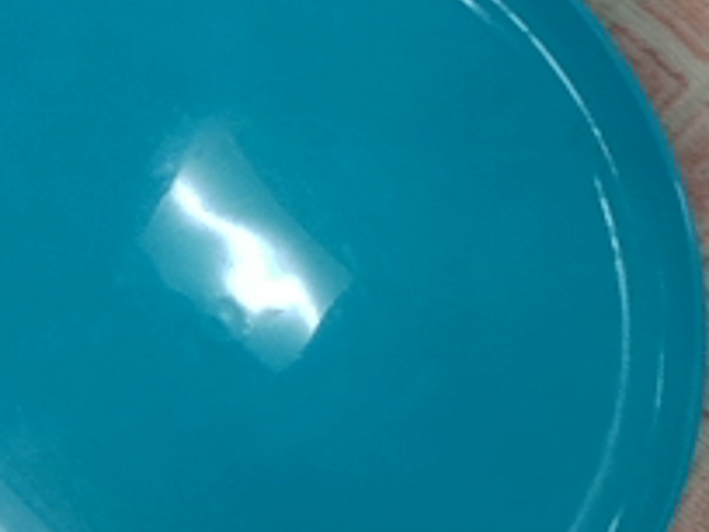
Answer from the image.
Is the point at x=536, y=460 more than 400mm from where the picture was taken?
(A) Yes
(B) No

B

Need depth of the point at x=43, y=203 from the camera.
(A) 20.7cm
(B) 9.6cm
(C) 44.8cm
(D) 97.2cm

A

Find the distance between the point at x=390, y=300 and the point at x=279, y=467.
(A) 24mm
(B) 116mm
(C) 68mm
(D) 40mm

D

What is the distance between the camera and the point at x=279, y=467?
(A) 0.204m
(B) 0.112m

A

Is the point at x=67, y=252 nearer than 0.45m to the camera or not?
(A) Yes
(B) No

A

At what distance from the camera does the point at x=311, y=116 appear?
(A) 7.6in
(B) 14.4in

A

